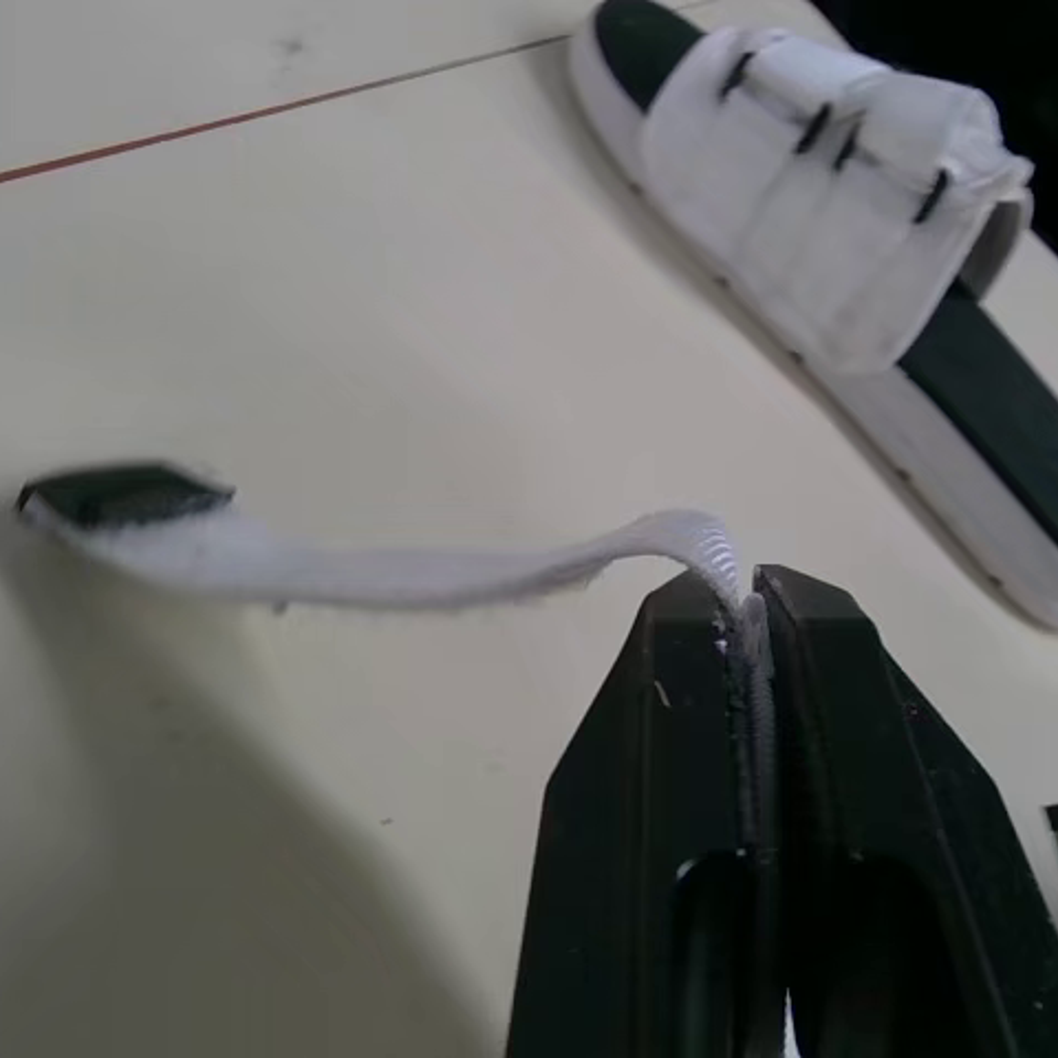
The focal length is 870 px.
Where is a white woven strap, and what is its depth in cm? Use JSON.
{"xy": [838, 181], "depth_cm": 27.1}
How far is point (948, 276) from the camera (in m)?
0.262
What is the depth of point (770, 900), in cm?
6.4
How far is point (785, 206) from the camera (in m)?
0.280
